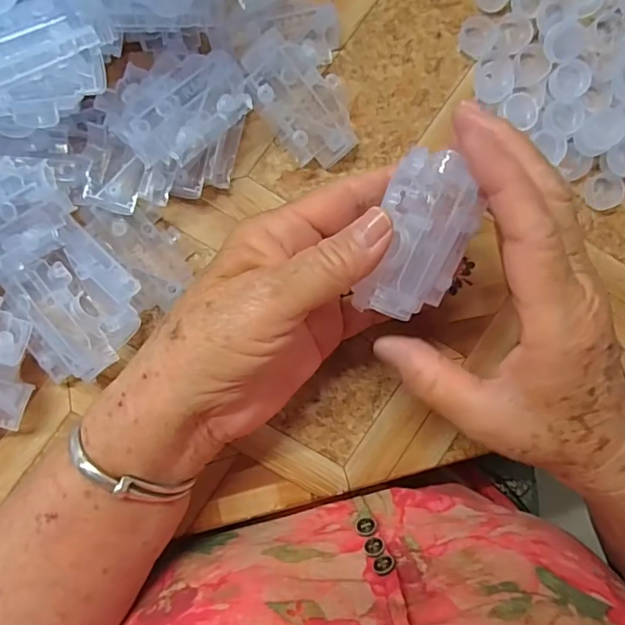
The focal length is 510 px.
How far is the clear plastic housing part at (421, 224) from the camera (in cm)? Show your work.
Edges: (451, 149), (396, 320)
Actual size ≈ 7.7 cm
Size in the image = √((451 - 396)² + (320 - 149)²) = 180 px
Depth = focal length × actual size / size in the image = 510 × 7.7 / 180 = 21.8 cm
